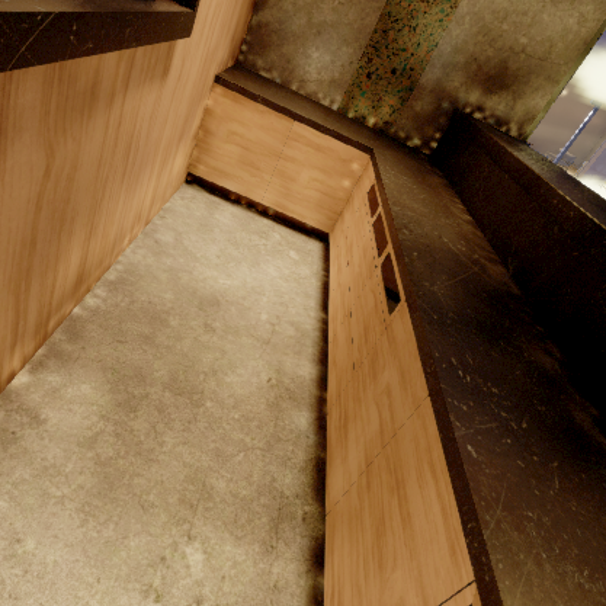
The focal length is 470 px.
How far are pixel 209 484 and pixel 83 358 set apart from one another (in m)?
0.72

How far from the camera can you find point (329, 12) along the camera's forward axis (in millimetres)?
3674

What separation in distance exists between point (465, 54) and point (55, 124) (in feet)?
11.5

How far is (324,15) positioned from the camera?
3.68m

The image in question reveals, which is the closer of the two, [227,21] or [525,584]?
[525,584]

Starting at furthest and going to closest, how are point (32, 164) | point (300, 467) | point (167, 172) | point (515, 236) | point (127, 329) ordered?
1. point (167, 172)
2. point (515, 236)
3. point (127, 329)
4. point (300, 467)
5. point (32, 164)

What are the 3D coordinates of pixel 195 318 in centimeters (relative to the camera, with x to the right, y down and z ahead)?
(-55, 9, 231)

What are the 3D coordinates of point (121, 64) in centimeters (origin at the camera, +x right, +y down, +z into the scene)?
(-59, -77, 152)

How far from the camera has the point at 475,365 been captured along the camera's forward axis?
4.56 ft

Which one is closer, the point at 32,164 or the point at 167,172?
the point at 32,164

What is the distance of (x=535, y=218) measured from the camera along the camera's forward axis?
229 centimetres

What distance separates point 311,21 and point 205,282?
2398 millimetres

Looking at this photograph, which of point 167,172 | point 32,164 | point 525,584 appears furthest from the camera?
point 167,172

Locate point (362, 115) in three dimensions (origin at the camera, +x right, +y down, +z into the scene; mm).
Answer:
(485, -1560, 4034)

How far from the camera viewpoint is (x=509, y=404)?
1.29 metres

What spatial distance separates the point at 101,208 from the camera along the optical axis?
1849mm

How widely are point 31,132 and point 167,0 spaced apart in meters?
1.06

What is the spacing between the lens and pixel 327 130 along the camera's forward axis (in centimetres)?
332

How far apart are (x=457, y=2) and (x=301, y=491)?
3.65 metres

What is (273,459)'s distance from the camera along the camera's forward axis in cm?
181

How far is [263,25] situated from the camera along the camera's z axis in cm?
373

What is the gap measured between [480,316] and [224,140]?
2.40 m
